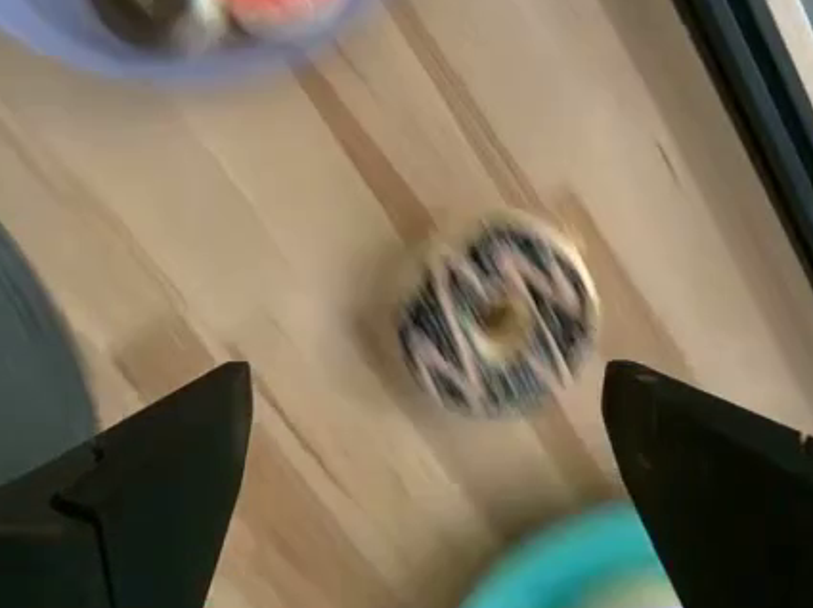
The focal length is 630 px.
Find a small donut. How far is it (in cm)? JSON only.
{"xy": [496, 322], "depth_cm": 24.3}
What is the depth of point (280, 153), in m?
0.25
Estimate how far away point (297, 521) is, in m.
0.29
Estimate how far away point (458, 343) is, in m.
0.24
